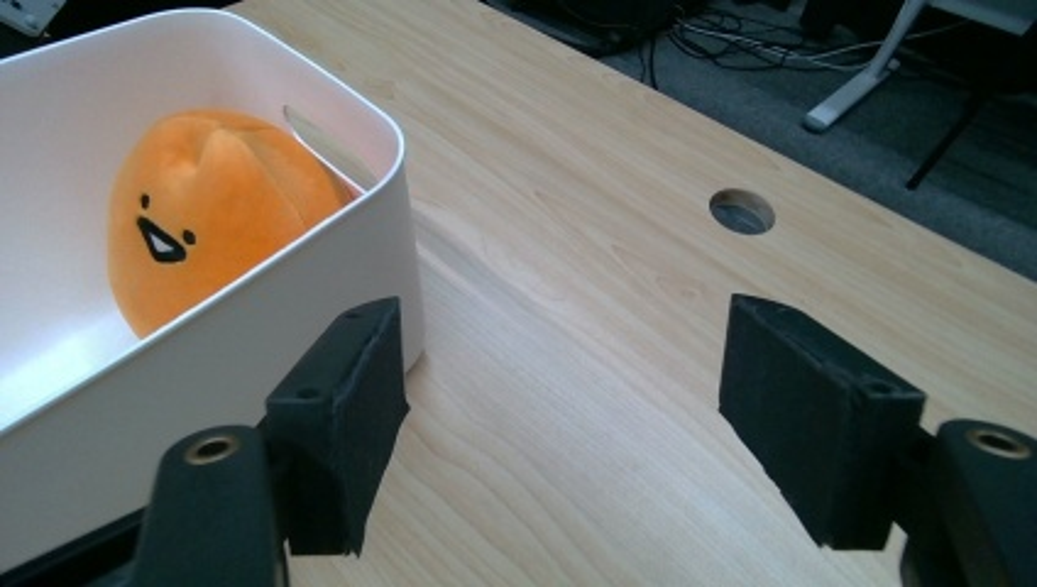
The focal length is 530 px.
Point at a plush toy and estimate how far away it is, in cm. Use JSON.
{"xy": [201, 226], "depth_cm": 20.6}
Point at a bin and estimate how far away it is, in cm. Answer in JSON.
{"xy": [304, 304], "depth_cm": 19.6}
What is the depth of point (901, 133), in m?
1.518
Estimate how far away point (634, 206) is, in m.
0.403
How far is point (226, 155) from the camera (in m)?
0.203
